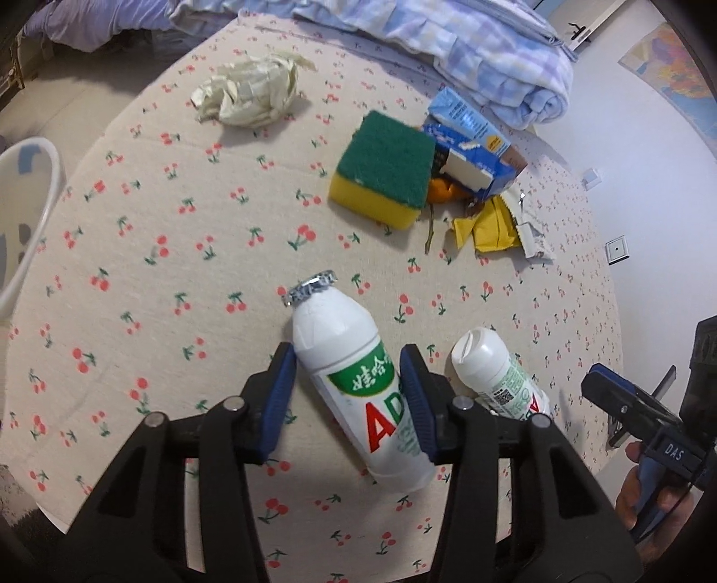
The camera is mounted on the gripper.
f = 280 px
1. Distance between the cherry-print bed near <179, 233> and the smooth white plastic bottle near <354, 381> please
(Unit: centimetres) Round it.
12 centimetres
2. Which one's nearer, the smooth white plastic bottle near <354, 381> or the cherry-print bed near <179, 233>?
the smooth white plastic bottle
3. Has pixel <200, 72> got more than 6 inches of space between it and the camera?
yes
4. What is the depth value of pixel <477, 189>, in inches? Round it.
8 inches
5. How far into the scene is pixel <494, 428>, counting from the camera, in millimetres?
63 millimetres
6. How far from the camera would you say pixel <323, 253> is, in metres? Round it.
0.17 metres
